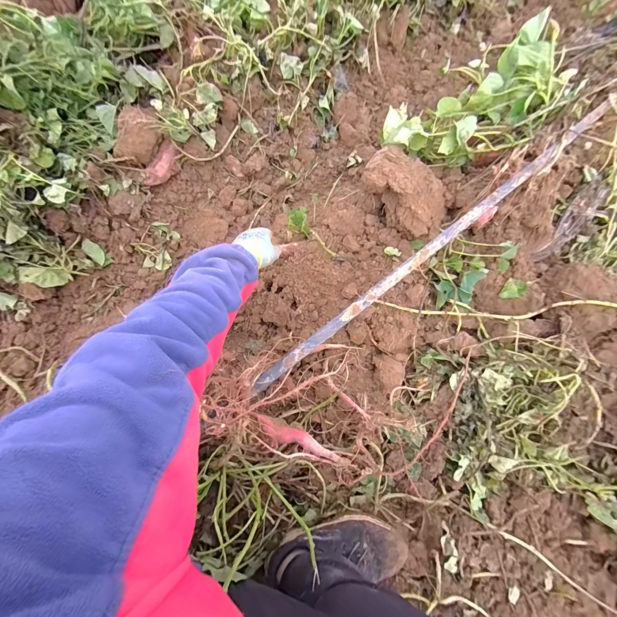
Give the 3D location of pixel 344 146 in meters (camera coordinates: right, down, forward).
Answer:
(0.135, -0.618, 1.077)

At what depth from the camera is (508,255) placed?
2.036ft

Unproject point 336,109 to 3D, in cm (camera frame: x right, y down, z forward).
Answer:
(10.3, -74.1, 105.4)

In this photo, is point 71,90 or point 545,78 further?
point 71,90

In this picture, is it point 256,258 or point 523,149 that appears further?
point 523,149

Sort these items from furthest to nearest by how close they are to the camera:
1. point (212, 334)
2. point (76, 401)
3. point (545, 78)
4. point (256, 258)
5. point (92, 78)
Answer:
1. point (92, 78)
2. point (545, 78)
3. point (256, 258)
4. point (212, 334)
5. point (76, 401)

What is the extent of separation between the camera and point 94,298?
0.861 metres

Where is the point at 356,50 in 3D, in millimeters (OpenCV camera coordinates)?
(179, -974, 1068)

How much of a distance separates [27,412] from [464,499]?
69.4 cm

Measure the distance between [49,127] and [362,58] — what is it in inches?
42.30

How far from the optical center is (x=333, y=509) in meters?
0.574

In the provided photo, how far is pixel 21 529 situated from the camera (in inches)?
5.23

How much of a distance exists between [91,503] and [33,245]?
909 mm

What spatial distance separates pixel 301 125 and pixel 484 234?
726 mm

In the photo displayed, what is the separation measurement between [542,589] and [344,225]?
0.804m

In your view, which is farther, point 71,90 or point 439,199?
point 71,90

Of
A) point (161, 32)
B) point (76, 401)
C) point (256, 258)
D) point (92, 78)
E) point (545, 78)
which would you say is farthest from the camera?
point (161, 32)

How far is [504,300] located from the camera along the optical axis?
69.0 centimetres

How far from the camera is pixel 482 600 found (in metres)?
0.515

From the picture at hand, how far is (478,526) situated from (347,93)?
134.3 cm

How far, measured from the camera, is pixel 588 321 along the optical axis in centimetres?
63.9

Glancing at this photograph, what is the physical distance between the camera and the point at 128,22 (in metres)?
0.822

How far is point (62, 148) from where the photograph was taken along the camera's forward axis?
787 mm
